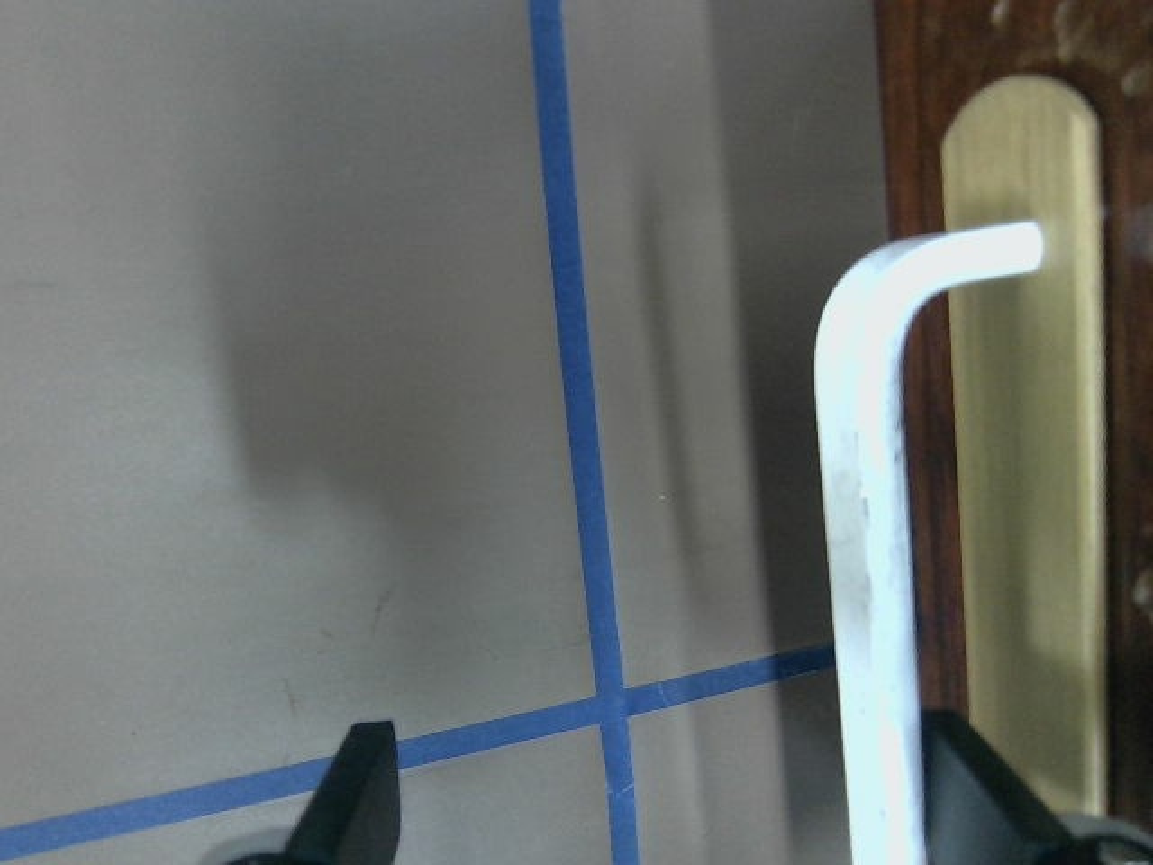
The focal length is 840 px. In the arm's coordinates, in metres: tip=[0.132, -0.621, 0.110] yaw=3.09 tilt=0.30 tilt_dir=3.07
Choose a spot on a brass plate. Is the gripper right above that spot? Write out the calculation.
Brass plate: pixel (1027, 453)
Spot straight below the gripper: (518, 577)
Error right in the image ≈ 0.064 m
Error up in the image ≈ 0.054 m
Image right, in the arm's axes = (cos(yaw), sin(yaw)) = (cos(3.09), sin(3.09)) = (-0.999, 0.052)
Image up, in the arm's axes = (-sin(yaw), cos(yaw)) = (-0.052, -0.999)
Move = error right * image right + error up * image up = 0.064 * (-0.999, 0.052) + 0.054 * (-0.052, -0.999) = (-0.067, -0.051) m
Target = tip + move = (0.132, -0.621) + (-0.067, -0.051) = (0.065, -0.672) m
Distance to move = sqrt((-0.067)^2 + (-0.051)^2) = 0.084 m
Lined up (within 0.02 m)? 0.084 >= 0.02, so no
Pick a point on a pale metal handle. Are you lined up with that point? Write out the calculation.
Pale metal handle: pixel (863, 543)
Spot straight below the gripper: (518, 577)
Error right in the image ≈ 0.029 m
Error up in the image ≈ 0.042 m
Image right, in the arm's axes = (cos(yaw), sin(yaw)) = (cos(3.09), sin(3.09)) = (-0.999, 0.052)
Image up, in the arm's axes = (-sin(yaw), cos(yaw)) = (-0.052, -0.999)
Move = error right * image right + error up * image up = 0.029 * (-0.999, 0.052) + 0.042 * (-0.052, -0.999) = (-0.031, -0.040) m
Target = tip + move = (0.132, -0.621) + (-0.031, -0.040) = (0.101, -0.661) m
Distance to move = sqrt((-0.031)^2 + (-0.040)^2) = 0.051 m
Lined up (within 0.02 m)? 0.051 >= 0.02, so no
